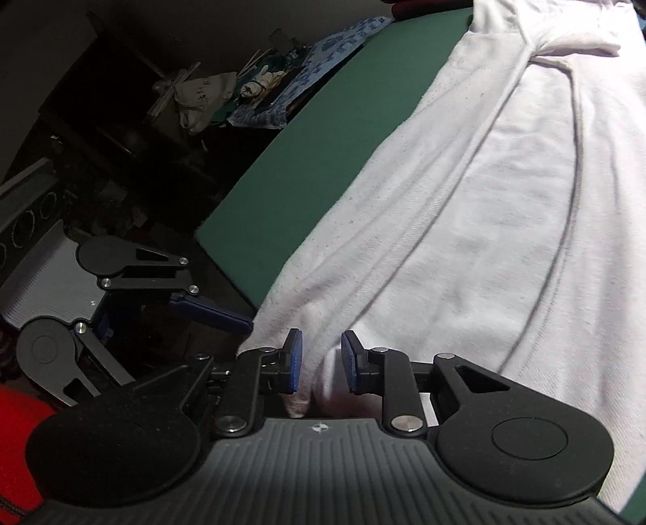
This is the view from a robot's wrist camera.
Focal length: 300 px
depth reading for the spot at pixel [537, 148]: 152 millimetres
range to the spot at pixel [288, 158]: 371 millimetres
depth excess of the spot at pixel [467, 280] over the spot at pixel [191, 394]: 76 millimetres
3D distance between the spot at pixel [537, 148] and the spot at pixel [467, 280]: 109 millimetres
